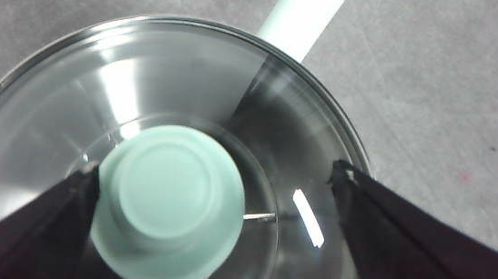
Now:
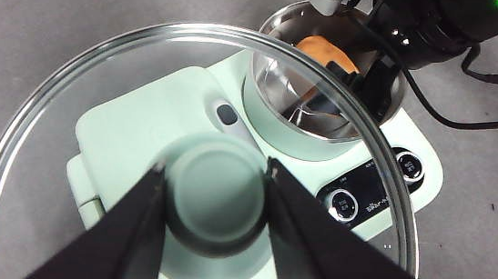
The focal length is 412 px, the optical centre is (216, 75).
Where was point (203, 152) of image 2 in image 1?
moved
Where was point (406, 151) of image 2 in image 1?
out of view
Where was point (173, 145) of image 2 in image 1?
moved
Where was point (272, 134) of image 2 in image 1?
out of view
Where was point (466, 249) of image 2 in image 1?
out of view
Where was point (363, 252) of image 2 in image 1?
on the gripper
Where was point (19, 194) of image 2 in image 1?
out of view
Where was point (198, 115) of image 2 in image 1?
out of view
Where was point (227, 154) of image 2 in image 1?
moved
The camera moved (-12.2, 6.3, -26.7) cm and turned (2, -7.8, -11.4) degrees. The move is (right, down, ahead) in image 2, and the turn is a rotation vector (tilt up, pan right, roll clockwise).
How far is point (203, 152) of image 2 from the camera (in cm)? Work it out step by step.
In image 1: it moved, so can't triangulate
Depth ≈ 11.4 cm
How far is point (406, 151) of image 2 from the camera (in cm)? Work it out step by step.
In image 1: out of view, so can't triangulate
Depth ≈ 45.0 cm
